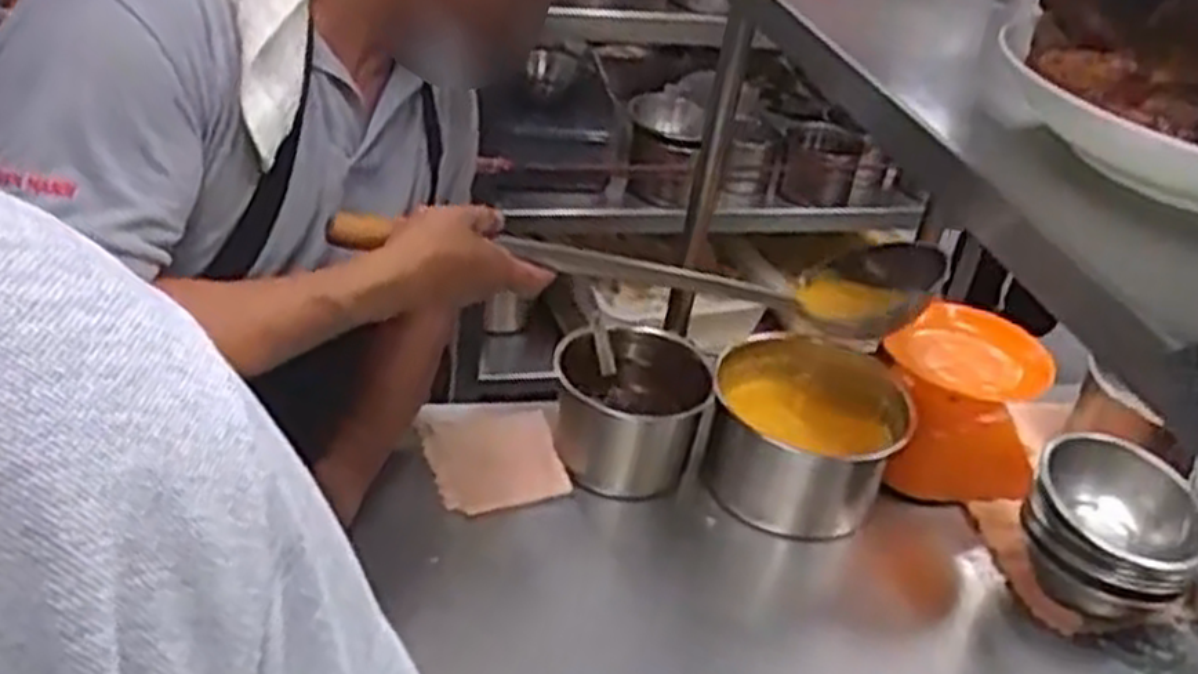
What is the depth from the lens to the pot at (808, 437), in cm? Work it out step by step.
Opposite edges: (709, 436), (912, 436)
True size across the line of sight ≈ 20.7 cm
Size in the image = 912 − 709 = 203 px
Focal length ≈ 1110 px
Depth = focal length × true size ÷ size in the image = 1110 × 20.7 ÷ 203 = 113.2 cm
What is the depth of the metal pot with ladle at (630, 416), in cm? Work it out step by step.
Opposite edges: (632, 325), (632, 499)
True size across the line of sight ≈ 17.6 cm
Size in the image = 499 − 325 = 174 px
Depth = focal length × true size ÷ size in the image = 1110 × 17.6 ÷ 174 = 112.3 cm
